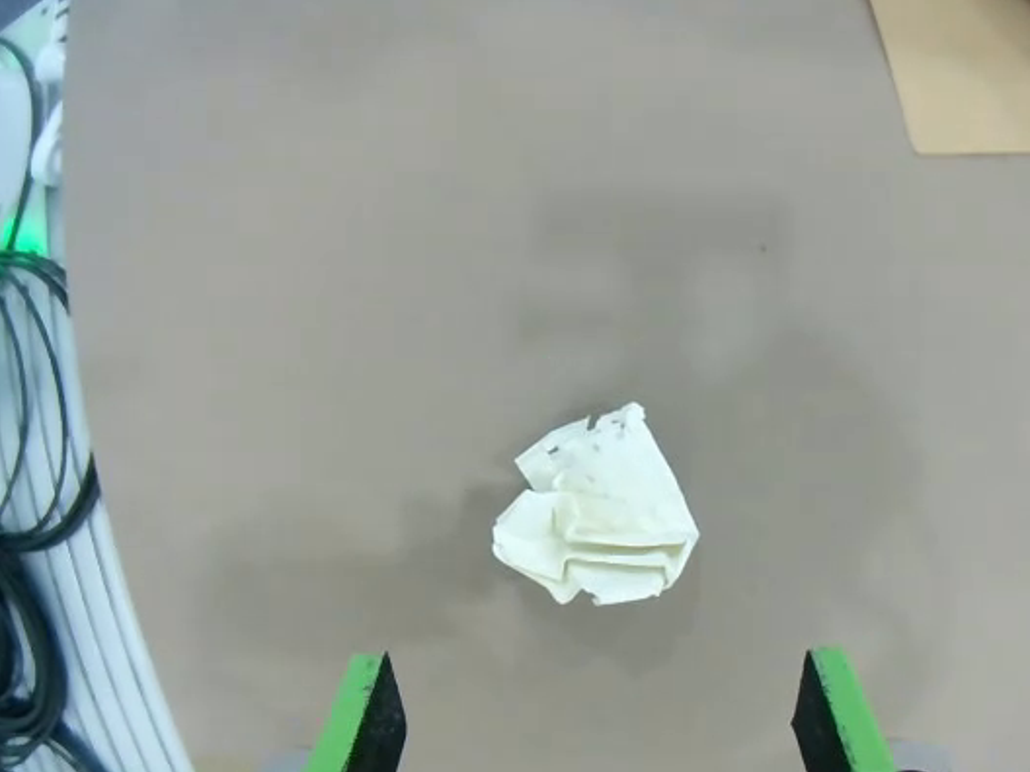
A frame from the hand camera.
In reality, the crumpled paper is 0.060 m wide.
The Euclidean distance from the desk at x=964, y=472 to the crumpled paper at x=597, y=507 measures 0.129 m.
